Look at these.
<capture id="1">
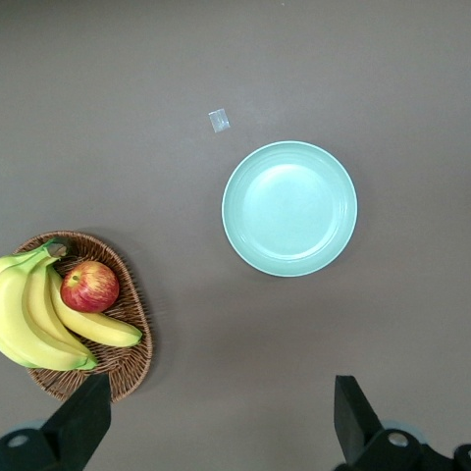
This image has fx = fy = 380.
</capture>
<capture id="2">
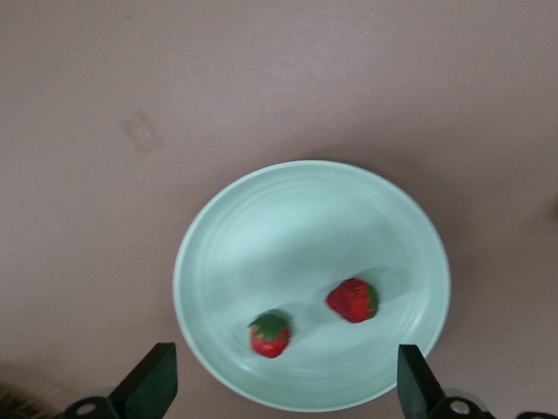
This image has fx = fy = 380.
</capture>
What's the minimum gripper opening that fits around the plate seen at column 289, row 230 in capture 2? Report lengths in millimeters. roughly 197 millimetres
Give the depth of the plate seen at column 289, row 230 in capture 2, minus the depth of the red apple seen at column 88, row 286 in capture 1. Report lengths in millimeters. -245 millimetres
